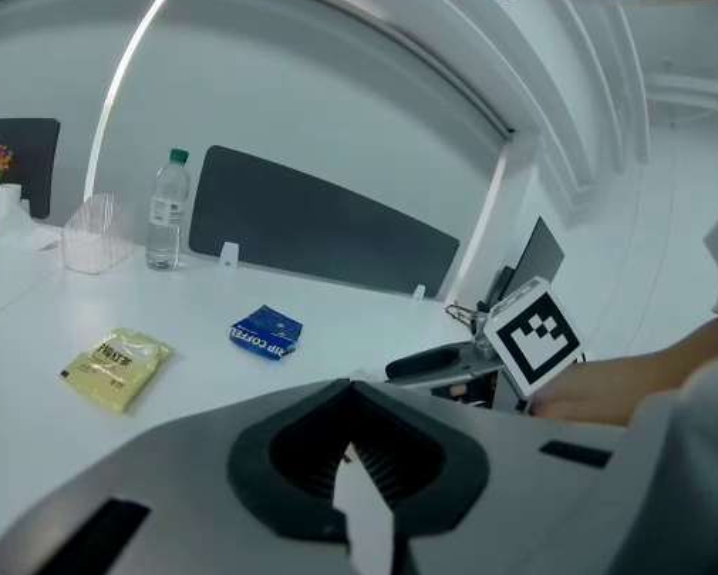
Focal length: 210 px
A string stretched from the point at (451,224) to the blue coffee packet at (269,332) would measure 103.8 centimetres.
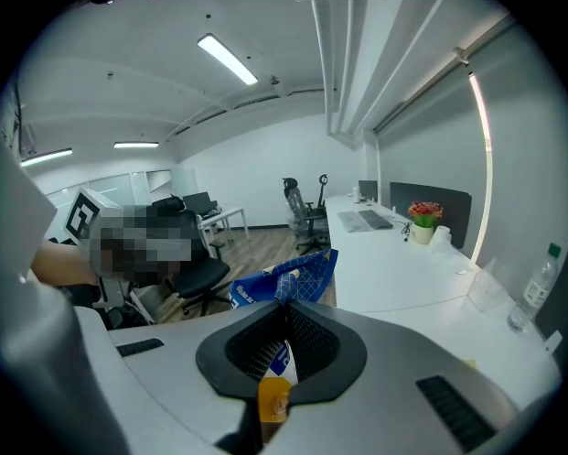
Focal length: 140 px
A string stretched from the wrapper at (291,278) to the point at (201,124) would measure 489.9 centimetres.
